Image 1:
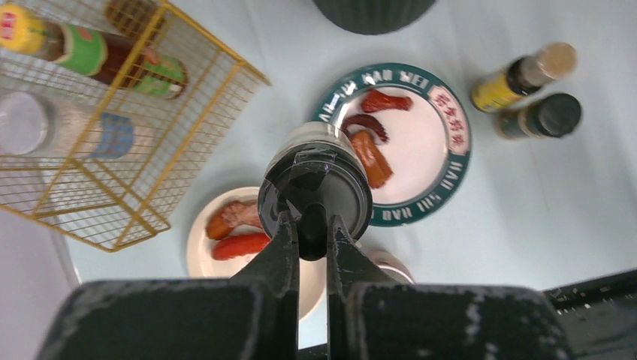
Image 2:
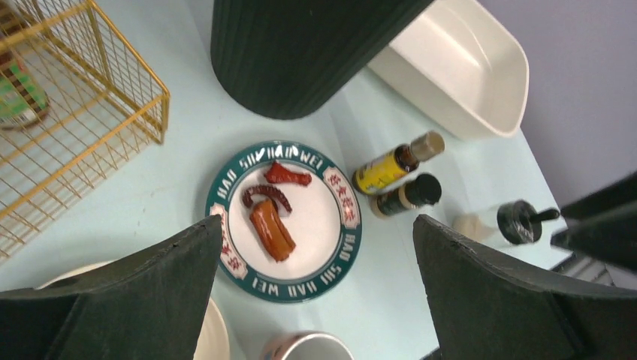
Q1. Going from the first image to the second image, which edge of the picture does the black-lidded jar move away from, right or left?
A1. right

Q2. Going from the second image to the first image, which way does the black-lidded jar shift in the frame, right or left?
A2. right

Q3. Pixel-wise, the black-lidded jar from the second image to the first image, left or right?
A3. right

